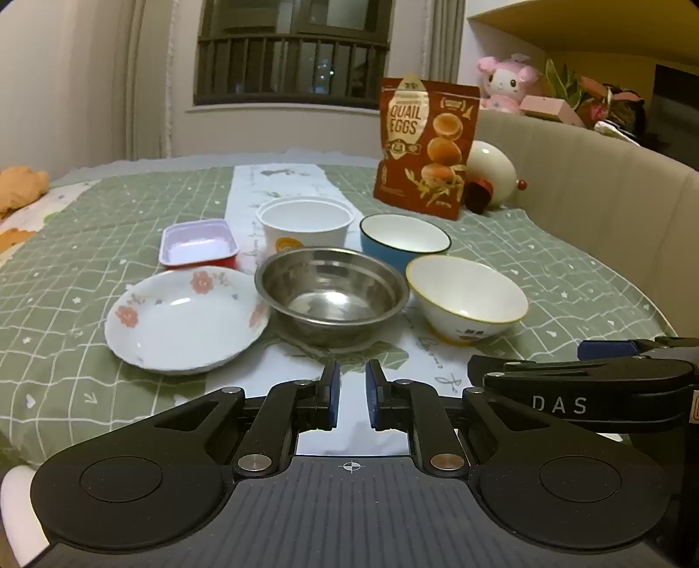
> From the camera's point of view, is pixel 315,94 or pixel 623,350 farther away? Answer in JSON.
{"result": "pixel 315,94"}
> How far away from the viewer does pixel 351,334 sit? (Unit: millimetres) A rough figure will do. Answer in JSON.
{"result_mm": 333}
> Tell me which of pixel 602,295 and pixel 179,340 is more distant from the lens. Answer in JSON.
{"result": "pixel 602,295"}
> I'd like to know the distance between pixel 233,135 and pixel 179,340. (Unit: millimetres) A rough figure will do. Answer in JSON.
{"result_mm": 2207}
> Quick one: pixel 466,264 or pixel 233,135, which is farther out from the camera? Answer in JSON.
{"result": "pixel 233,135"}
